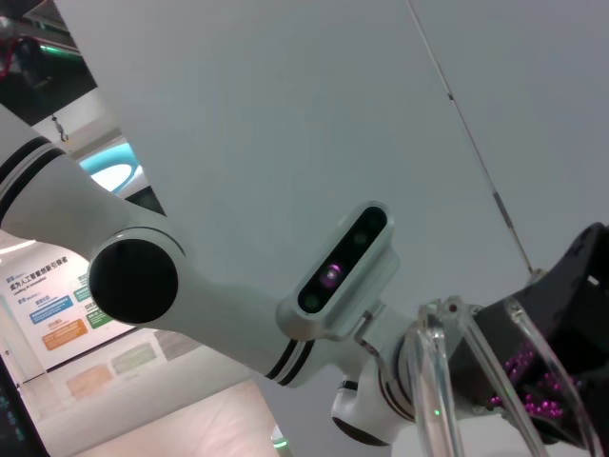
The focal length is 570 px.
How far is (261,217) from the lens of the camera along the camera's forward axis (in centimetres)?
71.3

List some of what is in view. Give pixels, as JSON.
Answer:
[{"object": "clear glasses", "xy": [440, 366]}]

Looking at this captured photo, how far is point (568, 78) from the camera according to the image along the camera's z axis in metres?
0.61

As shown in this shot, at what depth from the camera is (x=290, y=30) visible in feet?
2.17

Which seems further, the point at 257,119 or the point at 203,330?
the point at 257,119

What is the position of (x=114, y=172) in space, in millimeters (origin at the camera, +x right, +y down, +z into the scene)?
(-1660, -493, 4902)

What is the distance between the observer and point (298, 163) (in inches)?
27.11

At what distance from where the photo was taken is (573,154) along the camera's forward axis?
62.2 cm

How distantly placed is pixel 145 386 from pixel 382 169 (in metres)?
4.52

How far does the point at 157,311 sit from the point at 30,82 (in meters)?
4.78

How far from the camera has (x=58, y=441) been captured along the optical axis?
14.061 feet

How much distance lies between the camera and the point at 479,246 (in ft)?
2.17

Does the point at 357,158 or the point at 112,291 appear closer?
the point at 112,291

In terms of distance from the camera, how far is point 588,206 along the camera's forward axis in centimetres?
62.9

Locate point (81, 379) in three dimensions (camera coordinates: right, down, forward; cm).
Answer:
(-205.4, 132.9, 520.4)

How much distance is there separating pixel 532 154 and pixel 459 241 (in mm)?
123

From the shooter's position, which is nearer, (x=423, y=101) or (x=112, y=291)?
(x=112, y=291)

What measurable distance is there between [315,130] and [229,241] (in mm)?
178
